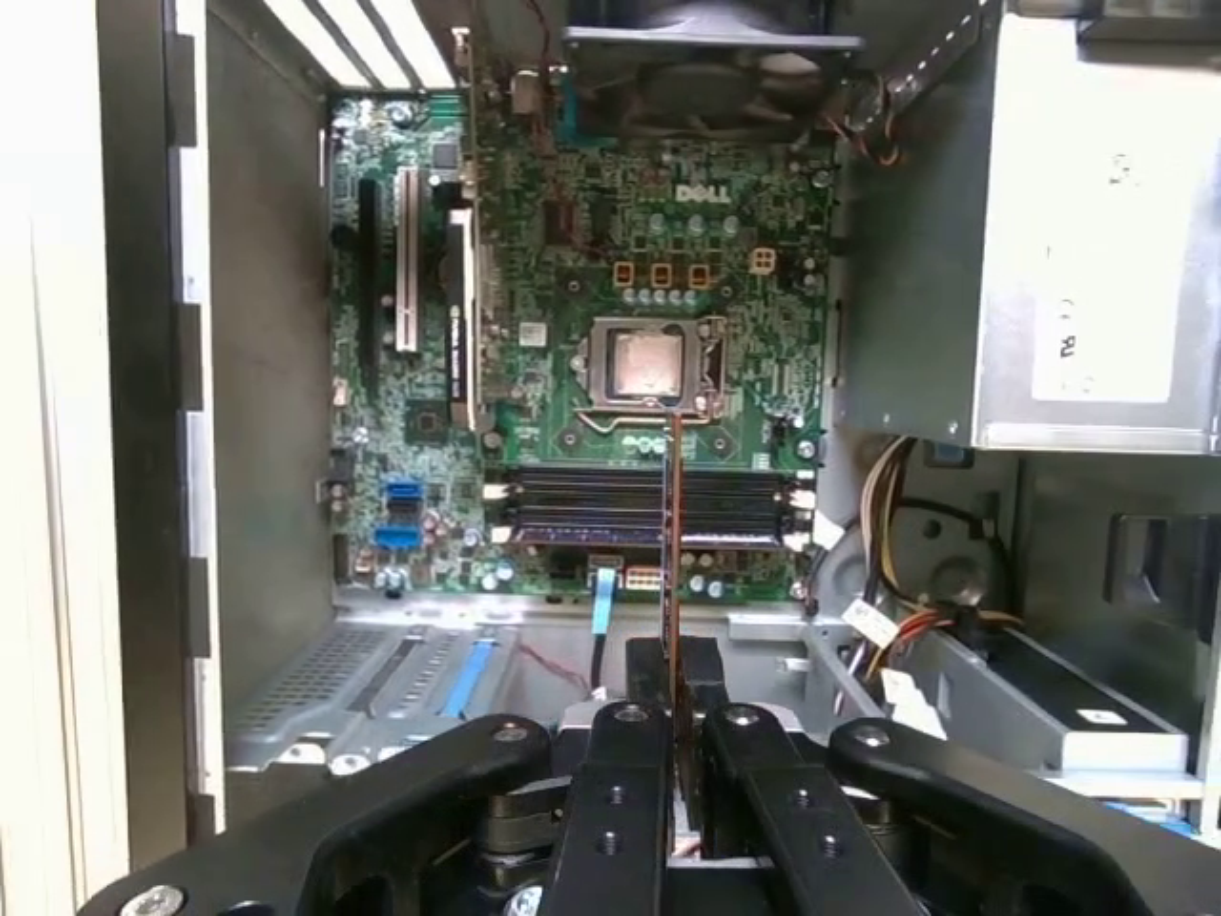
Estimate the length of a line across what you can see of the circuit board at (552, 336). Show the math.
True size ≈ 24.4 cm
Edge pixels: (332, 332), (822, 342)
Size in the image = √((822 - 332)² + (342 - 332)²) = 490 px
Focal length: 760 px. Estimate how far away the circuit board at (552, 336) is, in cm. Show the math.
Depth = focal length · true size / size in the image = 760 · 24.4 / 490 = 37.8 cm
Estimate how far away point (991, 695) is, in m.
0.292
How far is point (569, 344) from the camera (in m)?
0.375
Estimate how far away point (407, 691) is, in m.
0.311
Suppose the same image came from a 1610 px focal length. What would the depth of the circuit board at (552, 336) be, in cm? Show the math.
Depth = focal length · true size / size in the image = 1610 · 24.4 / 490 = 80.2 cm
